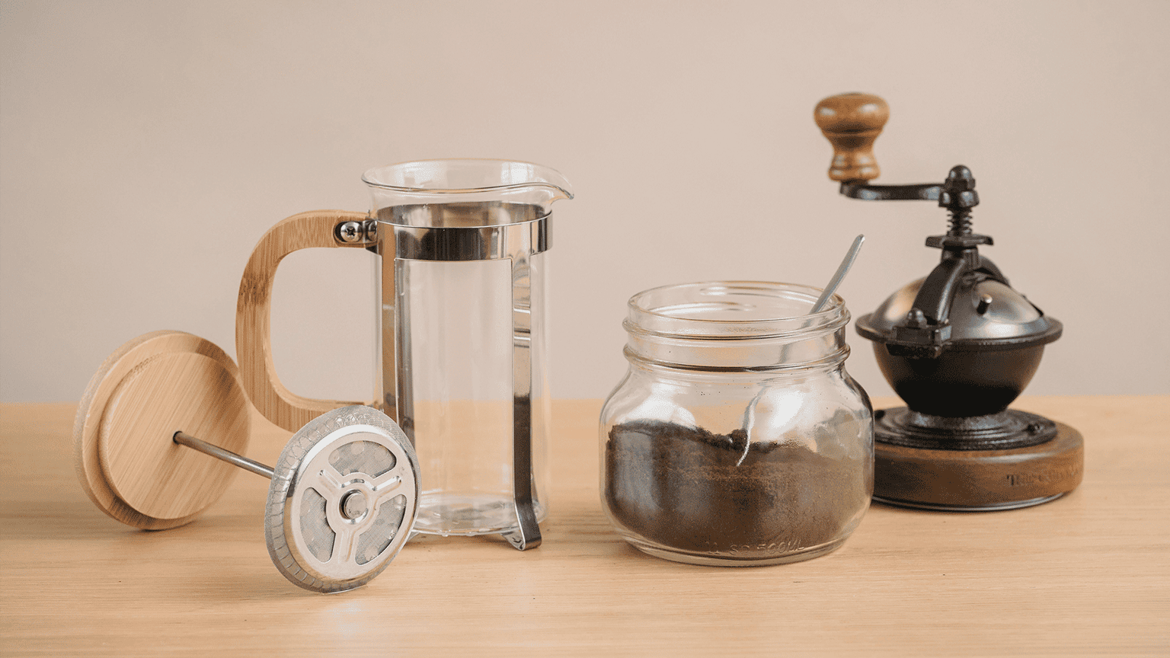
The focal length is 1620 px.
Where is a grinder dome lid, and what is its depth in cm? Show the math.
Pixel: (967, 317)
Edge pixels: (861, 317), (1060, 324)
Size in pixels = √((1060 − 861)² + (324 − 317)²) = 199 px
Real size ≈ 8.4 cm
Depth = focal length × real size ÷ size in pixels = 1620 × 8.4 ÷ 199 = 68.4 cm
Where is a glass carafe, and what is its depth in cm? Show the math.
Pixel: (440, 331)
Edge pixels: (401, 163), (489, 531)
Size in pixels = √((489 − 401)² + (531 − 163)²) = 378 px
Real size ≈ 15.2 cm
Depth = focal length × real size ÷ size in pixels = 1620 × 15.2 ÷ 378 = 65.1 cm
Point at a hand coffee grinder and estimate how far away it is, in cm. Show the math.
Pixel: (951, 354)
Edge pixels: (864, 94), (1004, 508)
Size in pixels = √((1004 − 864)² + (508 − 94)²) = 437 px
Real size ≈ 18.5 cm
Depth = focal length × real size ÷ size in pixels = 1620 × 18.5 ÷ 437 = 68.6 cm
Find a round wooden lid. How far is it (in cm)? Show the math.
Pixel: (148, 427)
Edge pixels: (123, 521), (196, 336)
Size in pixels = √((196 − 123)² + (521 − 336)²) = 199 px
Real size ≈ 8.0 cm
Depth = focal length × real size ÷ size in pixels = 1620 × 8.0 ÷ 199 = 65.1 cm
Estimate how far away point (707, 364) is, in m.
0.618
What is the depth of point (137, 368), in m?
0.643
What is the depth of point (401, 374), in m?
0.642
